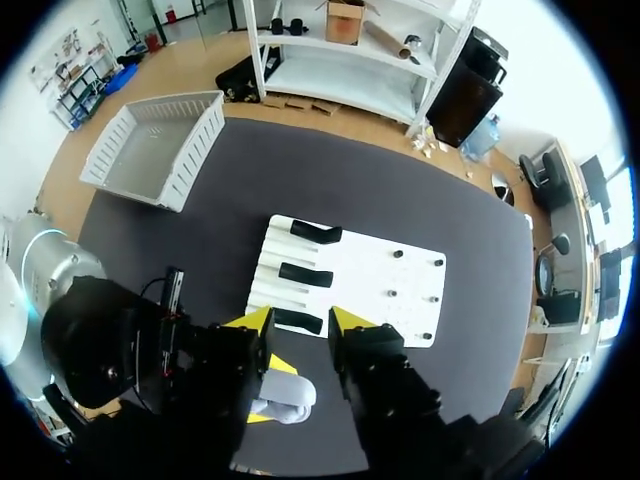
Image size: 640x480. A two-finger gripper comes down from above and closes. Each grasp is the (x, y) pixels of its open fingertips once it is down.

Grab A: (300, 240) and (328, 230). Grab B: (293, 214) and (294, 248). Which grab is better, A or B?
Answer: B

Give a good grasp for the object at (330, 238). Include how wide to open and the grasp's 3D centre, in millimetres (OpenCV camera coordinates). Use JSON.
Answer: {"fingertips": [[311, 249], [317, 221]], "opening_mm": 42, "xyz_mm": [11, 3, 298]}

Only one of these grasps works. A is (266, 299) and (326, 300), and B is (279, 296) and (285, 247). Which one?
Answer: B

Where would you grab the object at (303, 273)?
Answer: [[301, 291], [308, 261]]

